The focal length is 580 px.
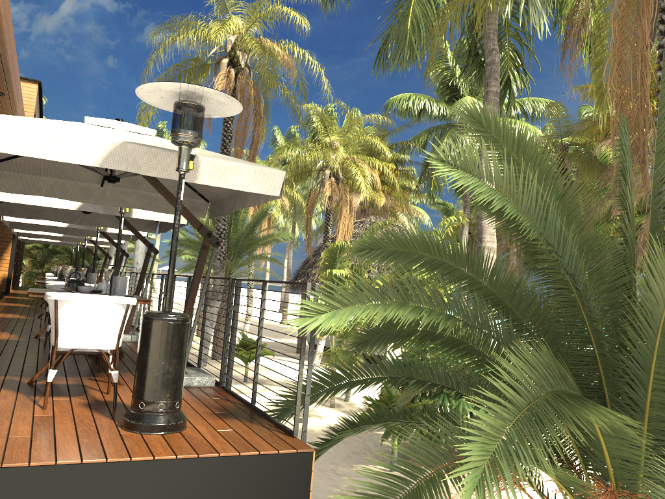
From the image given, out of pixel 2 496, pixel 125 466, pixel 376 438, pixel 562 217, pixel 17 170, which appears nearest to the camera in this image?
pixel 2 496

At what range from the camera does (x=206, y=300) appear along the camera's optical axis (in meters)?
6.06

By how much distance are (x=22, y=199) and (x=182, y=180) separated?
3990mm

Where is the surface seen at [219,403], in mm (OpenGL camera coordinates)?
(-888, -1295, -4512)

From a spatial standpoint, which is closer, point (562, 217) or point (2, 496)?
point (2, 496)

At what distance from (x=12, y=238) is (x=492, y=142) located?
1839 cm

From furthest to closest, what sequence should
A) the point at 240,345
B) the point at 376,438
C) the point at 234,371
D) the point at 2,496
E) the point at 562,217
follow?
the point at 234,371 → the point at 240,345 → the point at 376,438 → the point at 562,217 → the point at 2,496

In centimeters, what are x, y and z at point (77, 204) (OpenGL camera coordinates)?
(-311, 42, -703)

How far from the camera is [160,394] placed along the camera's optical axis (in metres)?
3.54

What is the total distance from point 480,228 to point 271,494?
8.88 m

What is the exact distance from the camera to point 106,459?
2.98m

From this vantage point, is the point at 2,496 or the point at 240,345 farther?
the point at 240,345

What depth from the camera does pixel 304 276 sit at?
2317cm

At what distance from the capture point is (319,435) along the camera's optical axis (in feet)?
36.2

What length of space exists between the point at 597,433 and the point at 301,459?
5.89 feet

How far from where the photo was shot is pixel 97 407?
4053 mm

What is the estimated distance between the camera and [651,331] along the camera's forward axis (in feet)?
11.1

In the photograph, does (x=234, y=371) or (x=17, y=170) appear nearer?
(x=17, y=170)

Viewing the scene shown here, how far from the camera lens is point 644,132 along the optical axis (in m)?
5.66

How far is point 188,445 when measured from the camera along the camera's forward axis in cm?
331

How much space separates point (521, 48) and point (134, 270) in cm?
1505

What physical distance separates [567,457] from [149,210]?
481 centimetres

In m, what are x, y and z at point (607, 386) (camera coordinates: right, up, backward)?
(1.91, -1.02, -3.99)
